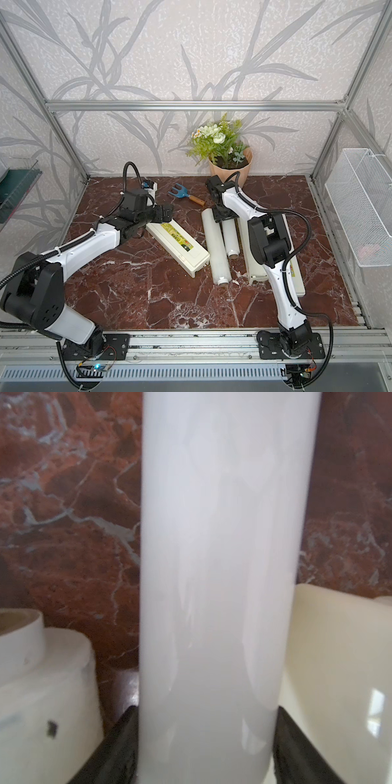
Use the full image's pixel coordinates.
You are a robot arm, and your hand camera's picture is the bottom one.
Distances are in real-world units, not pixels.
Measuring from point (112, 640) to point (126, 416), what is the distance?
9.4cm

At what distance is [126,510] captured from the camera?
3.94 inches

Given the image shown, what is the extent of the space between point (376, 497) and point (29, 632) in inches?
6.62

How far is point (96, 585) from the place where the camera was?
104mm

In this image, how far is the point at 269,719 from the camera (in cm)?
7.5

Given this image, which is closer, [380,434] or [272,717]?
[272,717]

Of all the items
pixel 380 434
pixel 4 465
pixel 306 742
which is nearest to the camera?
pixel 306 742

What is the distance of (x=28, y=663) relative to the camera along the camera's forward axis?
2.72 inches

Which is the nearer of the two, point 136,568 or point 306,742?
point 306,742

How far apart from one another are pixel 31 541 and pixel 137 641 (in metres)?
0.06

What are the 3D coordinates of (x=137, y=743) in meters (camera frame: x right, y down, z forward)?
(-0.023, 0.057, 0.087)

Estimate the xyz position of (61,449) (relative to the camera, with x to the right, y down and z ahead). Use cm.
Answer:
(-5.5, -5.3, 9.3)

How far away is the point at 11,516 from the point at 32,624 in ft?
0.17

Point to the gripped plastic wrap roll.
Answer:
[222,544]

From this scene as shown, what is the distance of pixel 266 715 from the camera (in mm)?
73

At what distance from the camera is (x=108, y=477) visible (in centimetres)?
9.7

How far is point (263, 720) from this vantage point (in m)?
0.07

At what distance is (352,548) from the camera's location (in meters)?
0.12
